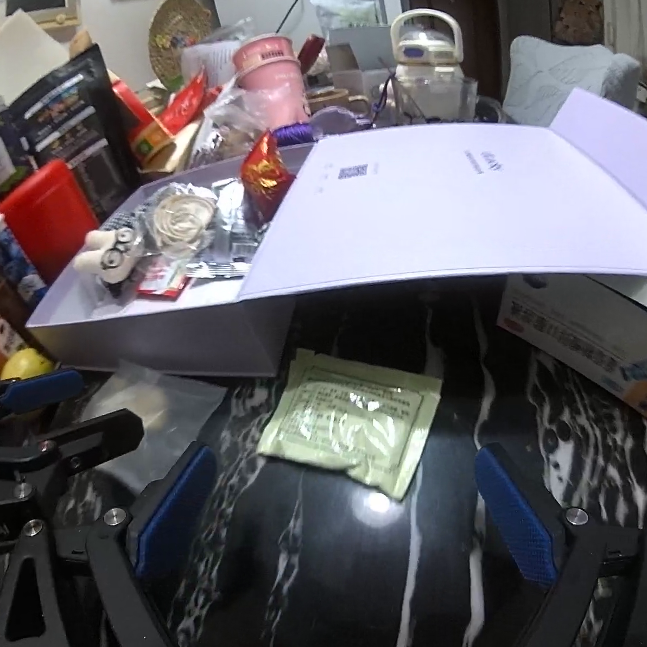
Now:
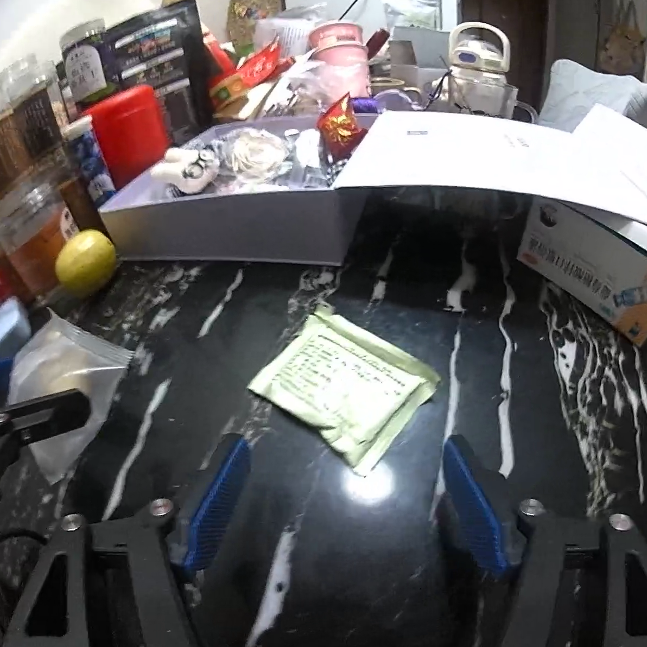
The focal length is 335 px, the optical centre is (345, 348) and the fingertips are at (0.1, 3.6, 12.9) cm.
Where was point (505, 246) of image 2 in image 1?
[481, 311]
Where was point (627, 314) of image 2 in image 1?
[638, 387]
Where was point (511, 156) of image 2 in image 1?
[478, 186]
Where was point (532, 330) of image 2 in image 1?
[517, 437]
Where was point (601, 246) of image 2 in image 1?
[607, 310]
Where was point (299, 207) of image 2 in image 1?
[212, 318]
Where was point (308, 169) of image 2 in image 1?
[233, 237]
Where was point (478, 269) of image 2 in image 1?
[447, 356]
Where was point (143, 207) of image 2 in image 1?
[61, 324]
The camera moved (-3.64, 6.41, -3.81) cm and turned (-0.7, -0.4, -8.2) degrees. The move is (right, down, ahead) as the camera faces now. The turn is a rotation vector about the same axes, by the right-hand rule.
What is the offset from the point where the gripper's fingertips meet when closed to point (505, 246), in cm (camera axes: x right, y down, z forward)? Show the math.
Match in image 1: (481, 311)
Lens distortion: too large to triangulate
Estimated depth ≈ 23.4 cm
Right of the camera ≈ 12.6 cm
Down from the camera ≈ -8.1 cm
From the fingertips = (right, down, depth) − fingertips = (12.6, -8.1, 23.4) − (0.1, 3.6, 12.9) = (12.5, -11.7, 10.5) cm
Would closing now pinch that exact spot? no
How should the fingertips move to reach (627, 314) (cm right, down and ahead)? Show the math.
Match in image 1: (638, 387)
Lens distortion: too large to triangulate
Estimated depth ≈ 16.3 cm
Right of the camera ≈ 18.7 cm
Down from the camera ≈ -2.3 cm
From the fingertips = (right, down, depth) − fingertips = (18.7, -2.3, 16.3) − (0.1, 3.6, 12.9) = (18.6, -5.9, 3.4) cm
Would closing now pinch that exact spot? no
